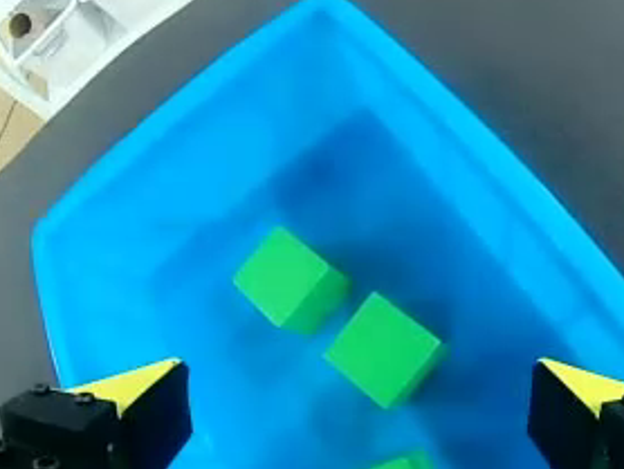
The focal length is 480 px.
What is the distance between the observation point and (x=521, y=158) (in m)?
0.190

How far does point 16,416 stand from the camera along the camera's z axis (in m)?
0.066

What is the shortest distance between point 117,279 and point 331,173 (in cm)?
11.9

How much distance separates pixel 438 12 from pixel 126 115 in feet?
0.708

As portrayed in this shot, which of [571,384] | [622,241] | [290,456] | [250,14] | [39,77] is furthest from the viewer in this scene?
[39,77]

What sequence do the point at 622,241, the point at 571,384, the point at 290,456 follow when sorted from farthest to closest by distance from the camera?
the point at 290,456
the point at 622,241
the point at 571,384

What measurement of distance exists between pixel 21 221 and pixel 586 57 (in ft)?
1.293

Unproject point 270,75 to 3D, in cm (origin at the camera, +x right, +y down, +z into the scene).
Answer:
(-1.8, -6.4, 18.5)

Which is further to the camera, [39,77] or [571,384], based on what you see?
[39,77]

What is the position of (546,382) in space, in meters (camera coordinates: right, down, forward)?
(0.052, 0.035, 0.095)

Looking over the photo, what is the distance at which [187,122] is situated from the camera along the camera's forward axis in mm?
183

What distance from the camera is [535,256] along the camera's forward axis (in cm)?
14.9

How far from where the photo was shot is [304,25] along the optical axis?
0.171 metres

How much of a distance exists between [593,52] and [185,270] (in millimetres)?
231

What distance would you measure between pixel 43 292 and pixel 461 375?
17.5 cm

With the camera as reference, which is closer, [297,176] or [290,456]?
[290,456]

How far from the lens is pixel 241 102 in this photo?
0.189 metres

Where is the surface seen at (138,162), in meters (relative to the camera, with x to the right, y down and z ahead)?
(-0.072, -0.028, 0.185)

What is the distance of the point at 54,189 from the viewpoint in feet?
1.037

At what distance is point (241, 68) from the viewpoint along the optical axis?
17.6 cm

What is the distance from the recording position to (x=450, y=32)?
0.226 metres

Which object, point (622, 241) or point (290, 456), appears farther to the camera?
point (290, 456)

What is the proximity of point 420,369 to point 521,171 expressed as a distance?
7.2 cm
